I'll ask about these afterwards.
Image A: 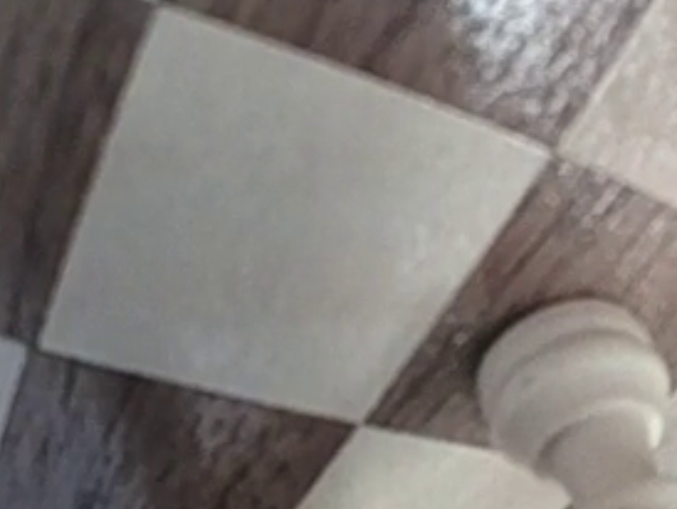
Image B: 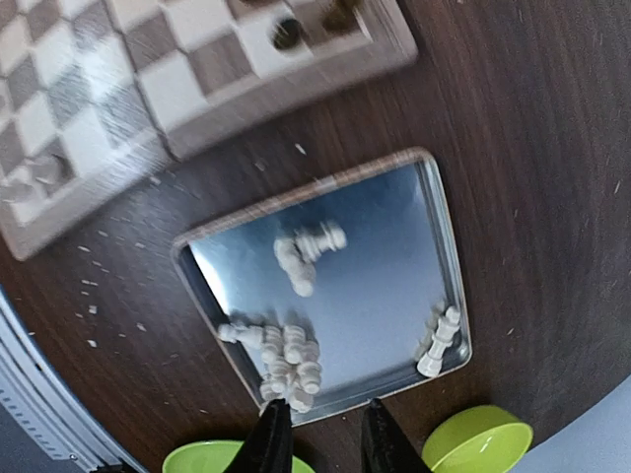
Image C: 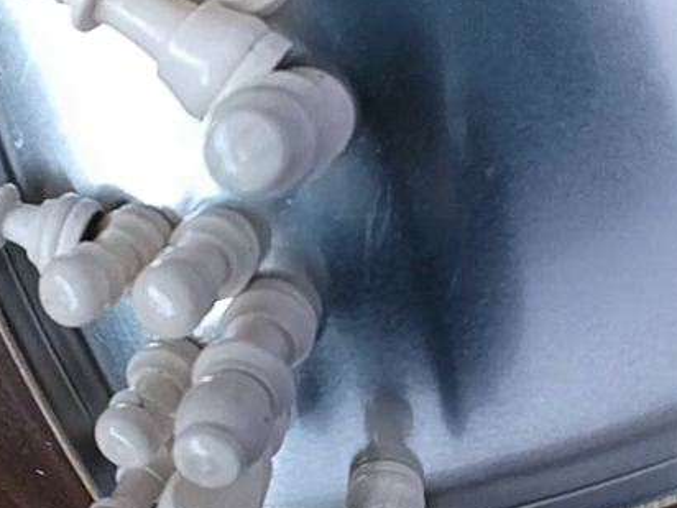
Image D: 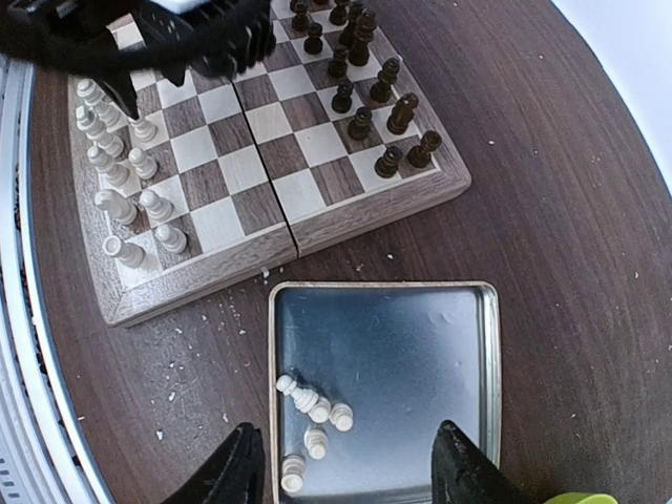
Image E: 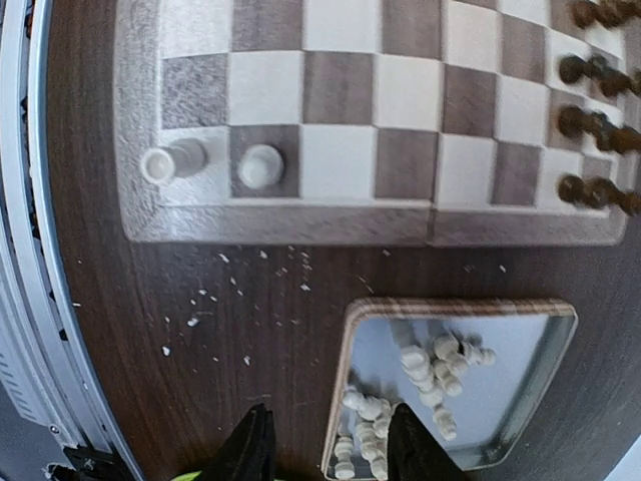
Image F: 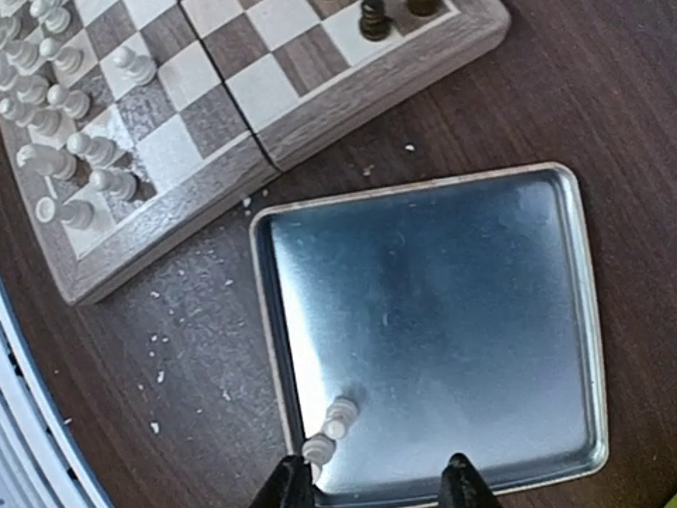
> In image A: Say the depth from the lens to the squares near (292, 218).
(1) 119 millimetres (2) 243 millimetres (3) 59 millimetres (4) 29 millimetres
(3)
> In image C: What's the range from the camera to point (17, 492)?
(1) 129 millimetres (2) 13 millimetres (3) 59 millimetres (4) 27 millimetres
(1)
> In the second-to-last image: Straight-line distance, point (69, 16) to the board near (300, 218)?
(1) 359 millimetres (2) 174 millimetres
(2)
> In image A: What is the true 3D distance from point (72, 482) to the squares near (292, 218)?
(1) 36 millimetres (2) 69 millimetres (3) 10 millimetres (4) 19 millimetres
(1)
